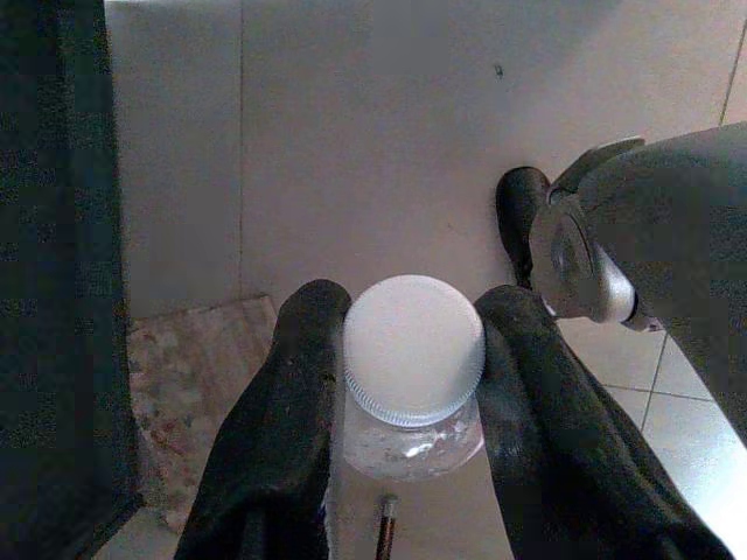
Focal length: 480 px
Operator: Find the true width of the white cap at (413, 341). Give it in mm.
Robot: 26 millimetres.
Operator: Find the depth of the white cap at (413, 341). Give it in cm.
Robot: 8.9 centimetres.
